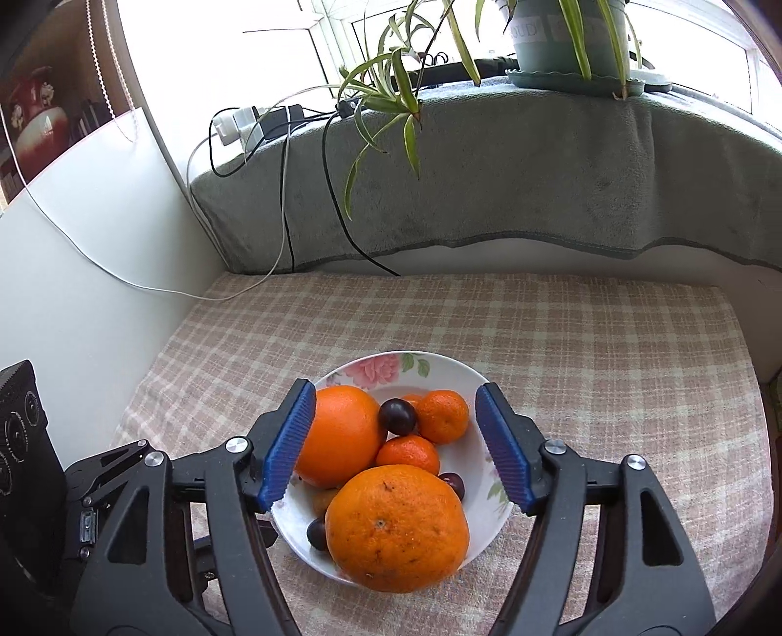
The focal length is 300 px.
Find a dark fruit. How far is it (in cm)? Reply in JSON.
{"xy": [397, 416], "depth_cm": 17.8}
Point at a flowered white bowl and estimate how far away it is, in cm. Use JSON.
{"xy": [392, 374], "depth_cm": 23.9}
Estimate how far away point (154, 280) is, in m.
0.401
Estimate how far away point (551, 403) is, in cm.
20.2
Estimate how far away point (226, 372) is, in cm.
33.0
